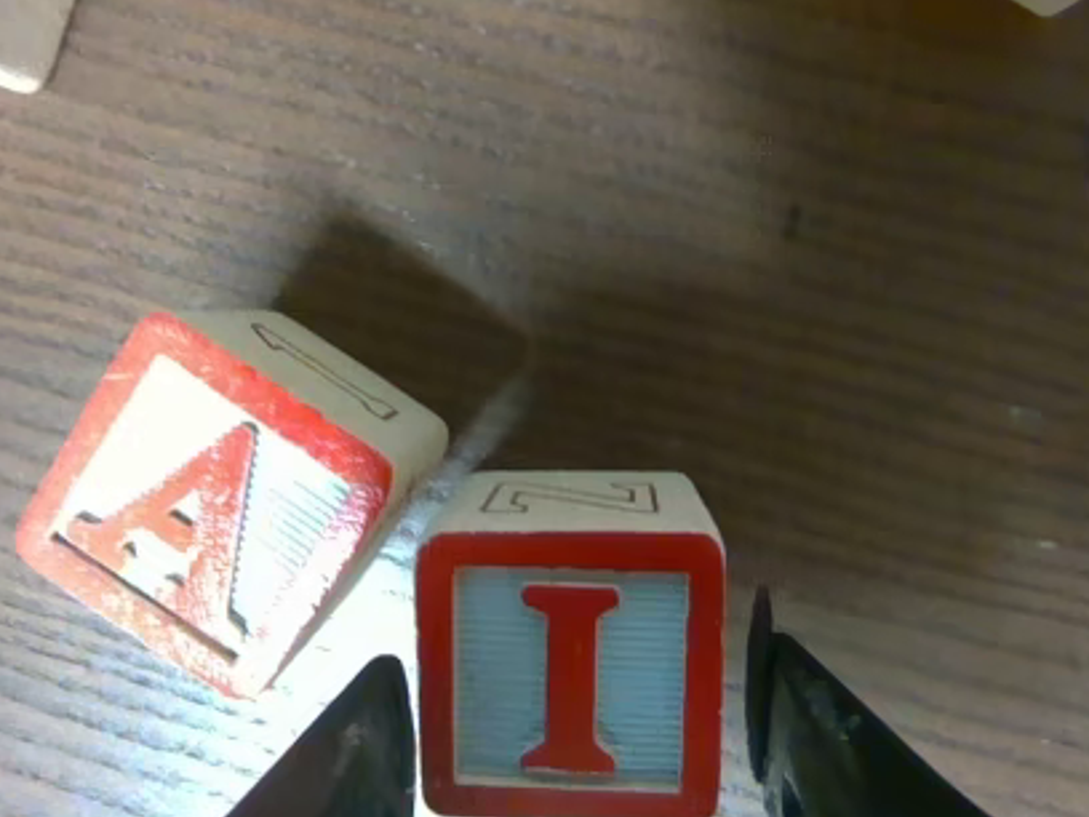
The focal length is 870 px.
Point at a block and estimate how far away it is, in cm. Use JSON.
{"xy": [575, 556], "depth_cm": 8.4}
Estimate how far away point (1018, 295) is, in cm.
10.9
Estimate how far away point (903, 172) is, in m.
0.108
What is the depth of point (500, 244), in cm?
11.1
